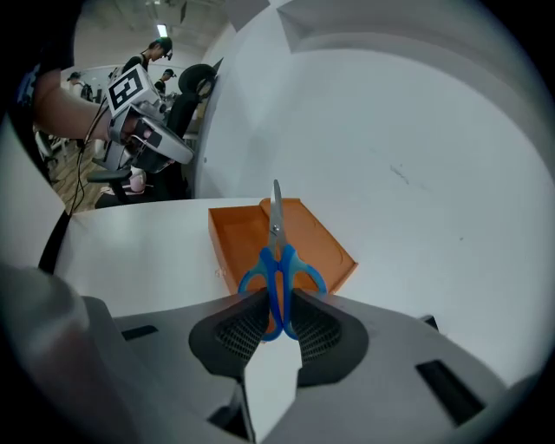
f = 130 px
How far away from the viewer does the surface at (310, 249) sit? 295 mm
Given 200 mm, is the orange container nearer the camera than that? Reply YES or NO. NO
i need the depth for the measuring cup No measuring cup visible
